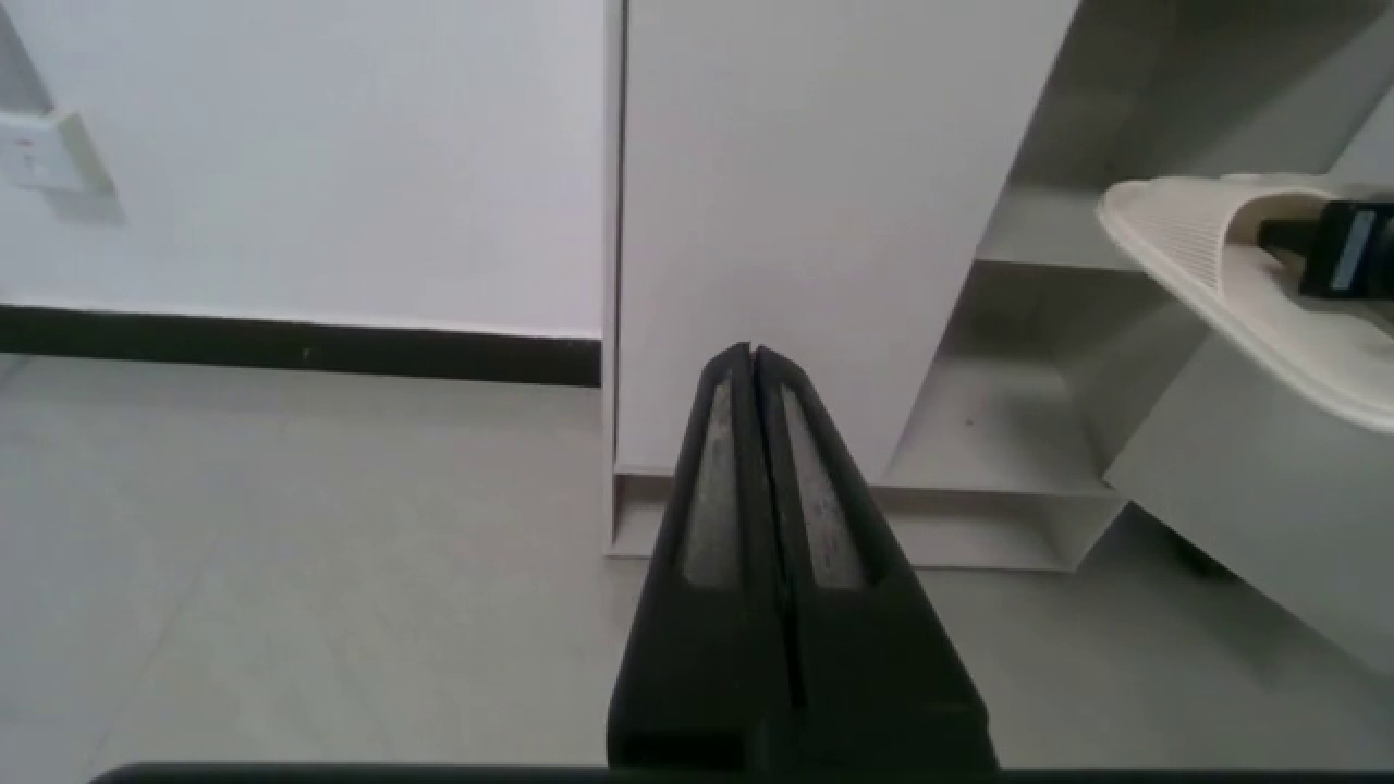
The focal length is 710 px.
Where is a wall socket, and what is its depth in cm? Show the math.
Pixel: (51, 162)
Endpoints: (55, 109), (55, 190)
Span in the image = 190 − 109 = 81 px
Real span ≈ 8.5 cm
Distance = focal length × real span / span in the image = 710 × 8.5 / 81 = 74.5 cm
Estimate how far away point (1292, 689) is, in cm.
78.1
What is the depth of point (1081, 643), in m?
0.79
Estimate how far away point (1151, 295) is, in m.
0.69
